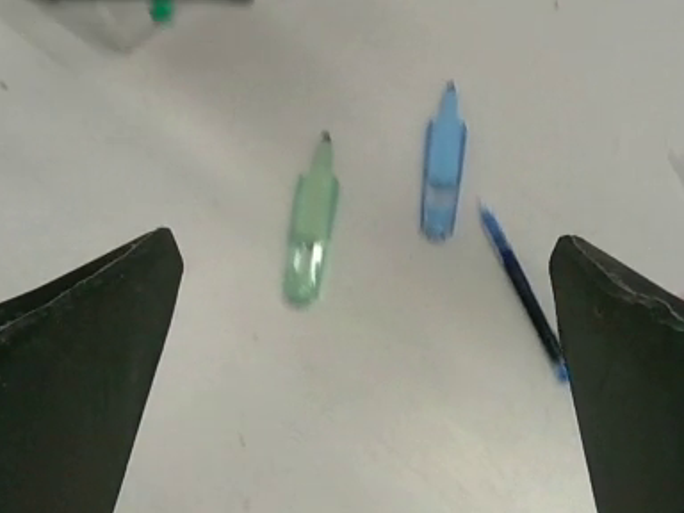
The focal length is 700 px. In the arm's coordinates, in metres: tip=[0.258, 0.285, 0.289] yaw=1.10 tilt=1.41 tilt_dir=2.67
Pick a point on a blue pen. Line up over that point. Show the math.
Blue pen: pixel (446, 145)
Where the gripper would land: (384, 448)
Offset right in the image ≈ 0.039 m
Offset up in the image ≈ 0.186 m
Image right, in the arm's axes = (cos(yaw), sin(yaw)) = (cos(1.10), sin(1.10)) = (0.454, 0.891)
Image up, in the arm's axes = (-sin(yaw), cos(yaw)) = (-0.891, 0.454)
Move = offset right × image right + offset up × image up = 0.039 × (0.454, 0.891) + 0.186 × (-0.891, 0.454) = (-0.148, 0.119) m
Target = tip + move = (0.258, 0.285) + (-0.148, 0.119) = (0.110, 0.404) m
Distance to move = √((-0.148)² + 0.119²) = 0.190 m
Lined up to begin with (within 0.02 m)? 0.190 ≥ 0.02, so no
